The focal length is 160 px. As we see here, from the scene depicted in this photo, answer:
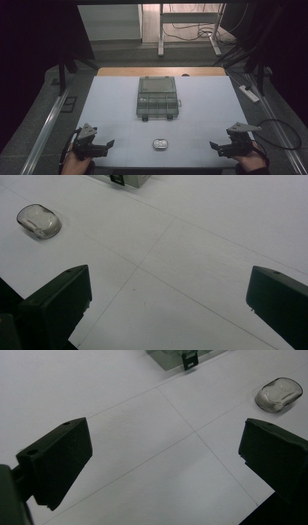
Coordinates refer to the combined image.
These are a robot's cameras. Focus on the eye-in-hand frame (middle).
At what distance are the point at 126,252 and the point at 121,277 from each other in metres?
0.035

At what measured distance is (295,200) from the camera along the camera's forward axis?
22.9cm

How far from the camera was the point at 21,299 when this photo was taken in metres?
0.190

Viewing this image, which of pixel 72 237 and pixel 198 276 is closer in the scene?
pixel 198 276

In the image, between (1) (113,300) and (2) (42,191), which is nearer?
(1) (113,300)

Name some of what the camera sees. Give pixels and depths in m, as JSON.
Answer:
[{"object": "case", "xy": [38, 220], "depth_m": 0.223}]

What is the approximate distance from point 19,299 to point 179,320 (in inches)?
7.60

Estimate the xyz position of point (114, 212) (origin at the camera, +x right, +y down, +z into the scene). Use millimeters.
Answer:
(-60, -77, 242)

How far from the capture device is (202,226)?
8.59 inches

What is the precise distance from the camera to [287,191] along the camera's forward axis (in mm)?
238

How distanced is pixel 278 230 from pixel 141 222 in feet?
0.607

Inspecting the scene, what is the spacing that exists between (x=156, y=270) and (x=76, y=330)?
0.110m

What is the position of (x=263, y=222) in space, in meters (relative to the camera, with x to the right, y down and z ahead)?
(0.152, -0.056, 0.216)

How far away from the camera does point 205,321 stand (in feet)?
0.540

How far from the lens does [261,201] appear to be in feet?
0.761

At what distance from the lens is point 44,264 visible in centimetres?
21.0

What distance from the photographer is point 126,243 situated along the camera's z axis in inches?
8.47
